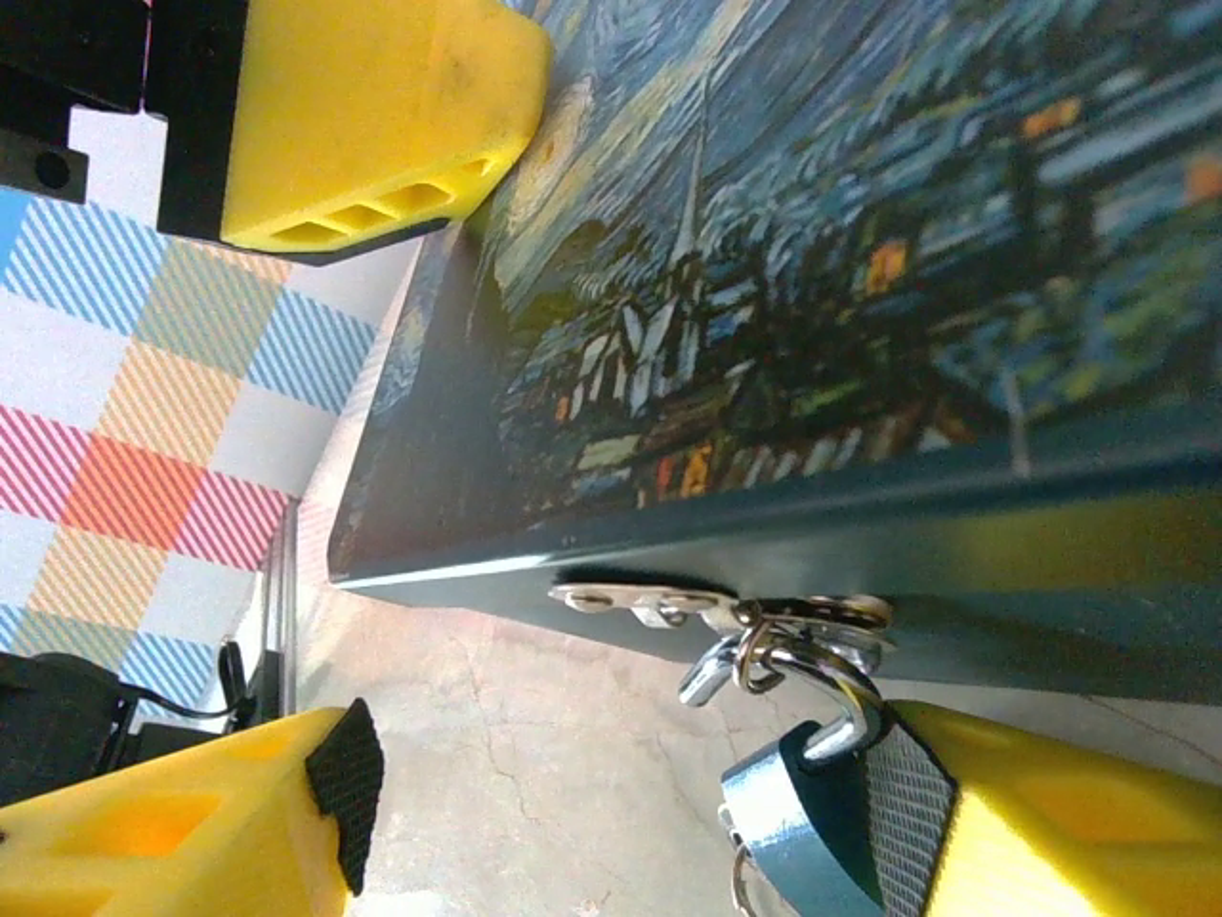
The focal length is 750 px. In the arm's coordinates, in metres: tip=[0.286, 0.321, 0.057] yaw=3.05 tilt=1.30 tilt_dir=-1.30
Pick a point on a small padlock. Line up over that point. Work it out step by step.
Small padlock: pixel (802, 833)
Going straight down, the gripper lands at: (732, 772)
Error right in the image ≈ 0.011 m
Error up in the image ≈ -0.009 m
Image right, in the arm's axes = (cos(yaw), sin(yaw)) = (cos(3.05), sin(3.05)) = (-0.996, 0.091)
Image up, in the arm's axes = (-sin(yaw), cos(yaw)) = (-0.091, -0.996)
Move = error right · image right + error up · image up = 0.011 · (-0.996, 0.091) + (-0.009) · (-0.091, -0.996) = (-0.010, 0.010) m
Target = tip + move = (0.286, 0.321) + (-0.010, 0.010) = (0.276, 0.331) m
Length of the move = √((-0.010)² + 0.010²) = 0.014 m
Lined up before the move (within 0.02 m)? 0.014 < 0.02, so yes
